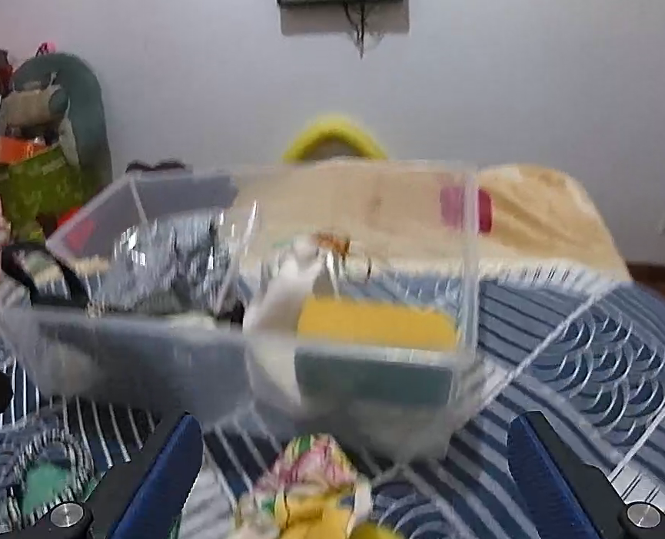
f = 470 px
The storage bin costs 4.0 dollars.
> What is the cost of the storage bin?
The storage bin costs 4.0 dollars.
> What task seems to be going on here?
Sorting items into a bin
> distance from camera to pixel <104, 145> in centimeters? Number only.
165.4
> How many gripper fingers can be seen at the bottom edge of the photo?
Two
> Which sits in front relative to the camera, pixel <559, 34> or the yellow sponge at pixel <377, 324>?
yellow sponge at pixel <377, 324>
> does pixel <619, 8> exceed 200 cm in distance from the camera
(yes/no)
no
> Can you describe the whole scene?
A clear plastic bin holding assorted items sits on a blue and white patterned cloth, with a colourful bundle of fabric in front of it. Two dark gripper fingers reach in from the bottom edge. Behind the bin are a tan cloth, a yellow curved object and a plain pale wall.
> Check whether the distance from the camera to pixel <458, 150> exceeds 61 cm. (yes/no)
yes
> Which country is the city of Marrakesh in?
Marrakesh is in Morocco.
